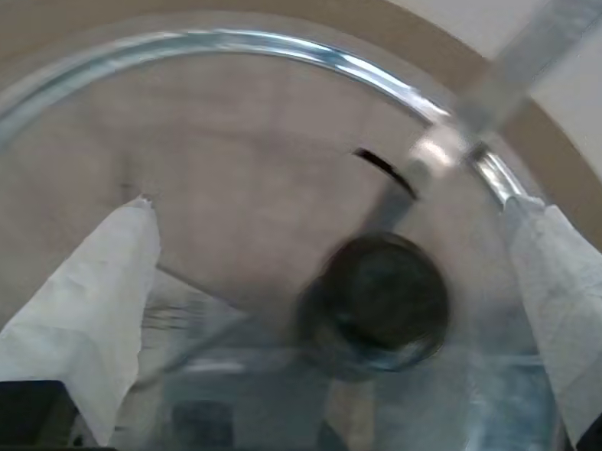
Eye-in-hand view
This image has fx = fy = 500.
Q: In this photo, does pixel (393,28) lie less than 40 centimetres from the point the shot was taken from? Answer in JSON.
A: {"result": true}
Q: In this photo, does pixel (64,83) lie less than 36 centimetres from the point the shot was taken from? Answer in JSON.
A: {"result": true}
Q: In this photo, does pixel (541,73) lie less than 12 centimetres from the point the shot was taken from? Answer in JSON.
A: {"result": false}
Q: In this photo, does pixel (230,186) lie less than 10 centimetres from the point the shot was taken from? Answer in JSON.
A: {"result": false}
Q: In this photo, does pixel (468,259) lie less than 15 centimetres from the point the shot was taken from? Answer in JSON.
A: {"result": false}
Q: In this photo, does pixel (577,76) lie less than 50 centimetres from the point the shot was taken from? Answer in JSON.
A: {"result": true}
